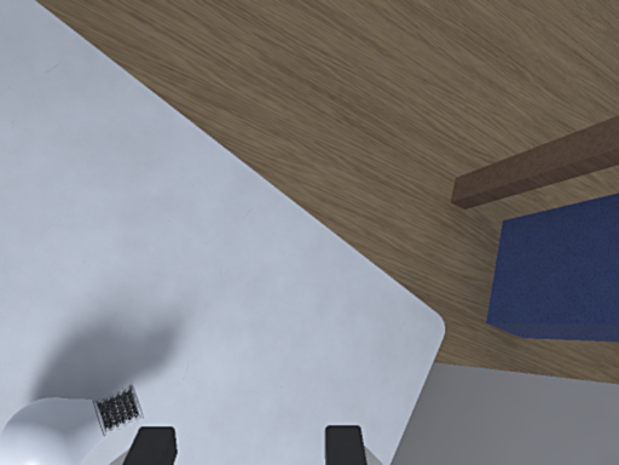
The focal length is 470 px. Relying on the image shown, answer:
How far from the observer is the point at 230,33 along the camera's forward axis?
56.42 inches

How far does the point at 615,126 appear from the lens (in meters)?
1.196

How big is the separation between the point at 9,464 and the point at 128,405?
2.76 inches

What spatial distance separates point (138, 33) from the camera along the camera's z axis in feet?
4.297

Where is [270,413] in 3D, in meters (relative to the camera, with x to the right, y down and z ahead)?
(-0.032, 0.149, 0.388)

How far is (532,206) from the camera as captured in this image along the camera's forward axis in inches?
74.33

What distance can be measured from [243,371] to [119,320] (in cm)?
10.6

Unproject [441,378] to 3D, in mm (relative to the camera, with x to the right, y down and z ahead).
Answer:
(213, 234, 754)

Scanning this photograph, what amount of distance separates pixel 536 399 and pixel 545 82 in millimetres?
1857

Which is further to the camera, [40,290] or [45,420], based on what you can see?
[40,290]

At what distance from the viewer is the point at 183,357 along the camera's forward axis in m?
0.366

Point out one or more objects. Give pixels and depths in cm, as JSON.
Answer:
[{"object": "bulb", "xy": [63, 429], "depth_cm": 28.4}]

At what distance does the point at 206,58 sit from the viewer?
138.5 centimetres

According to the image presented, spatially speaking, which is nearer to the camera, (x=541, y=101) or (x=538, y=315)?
(x=538, y=315)

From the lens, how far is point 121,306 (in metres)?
0.353

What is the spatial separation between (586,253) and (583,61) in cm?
125.1

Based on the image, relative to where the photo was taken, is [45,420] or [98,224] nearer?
[45,420]

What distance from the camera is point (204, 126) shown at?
134.8cm
